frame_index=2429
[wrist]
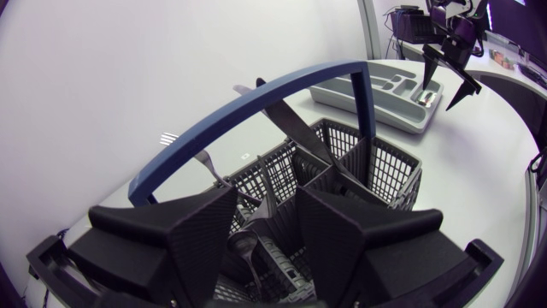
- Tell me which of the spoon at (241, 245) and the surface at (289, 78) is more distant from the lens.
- Probably the spoon at (241, 245).
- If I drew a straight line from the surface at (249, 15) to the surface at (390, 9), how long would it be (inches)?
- ~53.6 inches
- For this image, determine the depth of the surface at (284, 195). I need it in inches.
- I'd estimate 10.3 inches.
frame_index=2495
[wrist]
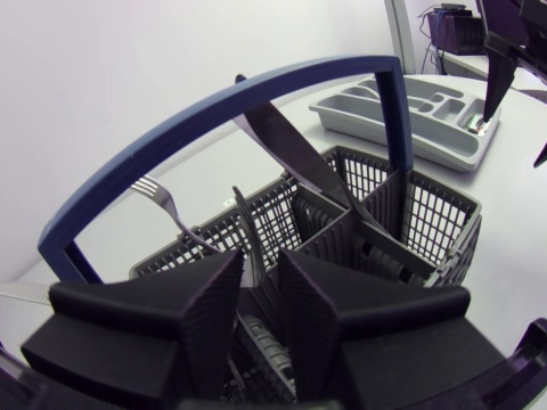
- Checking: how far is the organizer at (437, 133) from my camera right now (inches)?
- It's about 14.9 inches away.
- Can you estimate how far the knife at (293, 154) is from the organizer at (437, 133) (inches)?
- ~15.0 inches
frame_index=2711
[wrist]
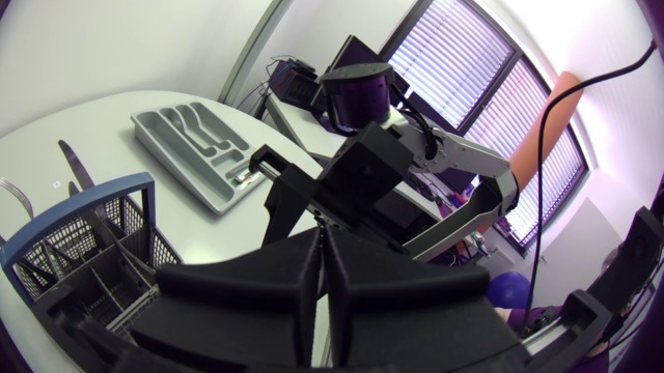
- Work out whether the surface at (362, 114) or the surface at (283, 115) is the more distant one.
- The surface at (283, 115), I'd say.
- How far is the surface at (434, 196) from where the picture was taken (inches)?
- 63.6 inches, roughly.
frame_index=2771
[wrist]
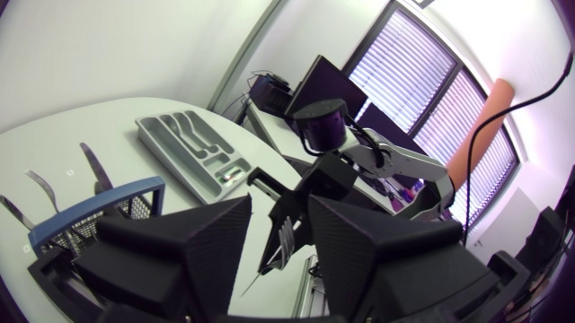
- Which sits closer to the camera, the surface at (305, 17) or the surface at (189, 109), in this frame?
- The closer one is the surface at (189, 109).
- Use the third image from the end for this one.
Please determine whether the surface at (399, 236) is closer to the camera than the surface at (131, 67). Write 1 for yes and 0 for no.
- 1
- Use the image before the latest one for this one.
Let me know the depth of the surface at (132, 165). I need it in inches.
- Around 16.1 inches.
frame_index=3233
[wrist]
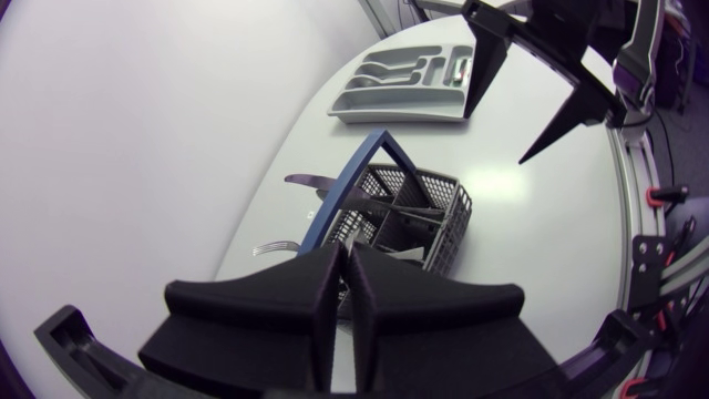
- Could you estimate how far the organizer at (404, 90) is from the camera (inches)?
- Roughly 21.8 inches from the viewpoint.
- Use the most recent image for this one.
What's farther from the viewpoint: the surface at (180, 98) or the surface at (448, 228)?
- The surface at (180, 98) is further away.
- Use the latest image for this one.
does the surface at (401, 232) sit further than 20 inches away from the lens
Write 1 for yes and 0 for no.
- 0
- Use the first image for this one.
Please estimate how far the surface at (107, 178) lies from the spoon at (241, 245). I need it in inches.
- My estimate is 24.4 inches.
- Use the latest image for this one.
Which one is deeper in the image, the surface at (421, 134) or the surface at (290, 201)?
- The surface at (290, 201) is deeper.
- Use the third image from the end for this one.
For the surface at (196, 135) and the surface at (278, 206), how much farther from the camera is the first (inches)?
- The surface at (196, 135) is 18.3 inches farther back.
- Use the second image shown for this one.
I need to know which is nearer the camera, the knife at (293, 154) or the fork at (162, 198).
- The knife is the nearer one.
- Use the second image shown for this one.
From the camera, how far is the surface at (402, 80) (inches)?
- I'd say 5.3 inches.
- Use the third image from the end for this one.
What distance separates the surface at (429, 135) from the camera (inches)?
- Maybe 9.8 inches.
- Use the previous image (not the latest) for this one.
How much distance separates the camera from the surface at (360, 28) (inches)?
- Close to 72.0 inches.
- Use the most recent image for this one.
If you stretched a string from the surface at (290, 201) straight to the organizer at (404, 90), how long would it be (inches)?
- 15.3 inches or so.
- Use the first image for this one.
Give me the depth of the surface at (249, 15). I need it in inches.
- It's about 24.3 inches away.
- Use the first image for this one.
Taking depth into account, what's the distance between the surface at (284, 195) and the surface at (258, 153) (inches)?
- About 7.4 inches apart.
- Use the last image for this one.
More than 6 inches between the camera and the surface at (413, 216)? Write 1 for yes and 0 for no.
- 1
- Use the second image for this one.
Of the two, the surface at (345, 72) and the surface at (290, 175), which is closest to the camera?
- The surface at (345, 72) is the nearer one.
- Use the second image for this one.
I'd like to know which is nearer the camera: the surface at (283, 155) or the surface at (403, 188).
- The surface at (283, 155) is in front.
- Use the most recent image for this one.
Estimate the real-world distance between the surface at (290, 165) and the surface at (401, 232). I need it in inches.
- 17.9 inches
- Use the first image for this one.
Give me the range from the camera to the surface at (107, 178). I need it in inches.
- 19.2 inches, roughly.
